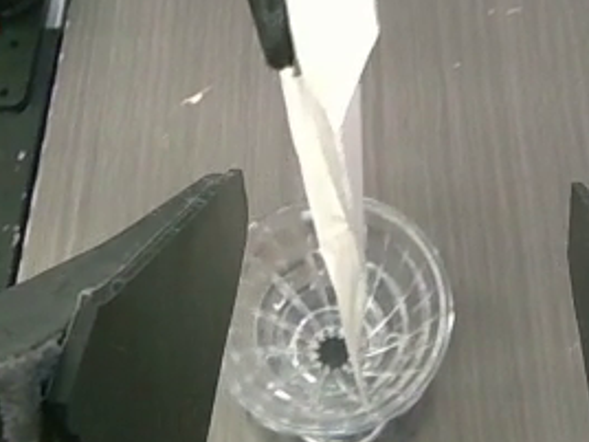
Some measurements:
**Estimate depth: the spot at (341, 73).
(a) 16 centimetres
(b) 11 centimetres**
a

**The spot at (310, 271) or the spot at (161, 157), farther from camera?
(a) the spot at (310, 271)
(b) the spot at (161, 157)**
b

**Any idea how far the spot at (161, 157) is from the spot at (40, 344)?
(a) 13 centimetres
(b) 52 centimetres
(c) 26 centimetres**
b

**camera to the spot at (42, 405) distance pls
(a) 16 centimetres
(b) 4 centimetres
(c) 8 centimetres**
c

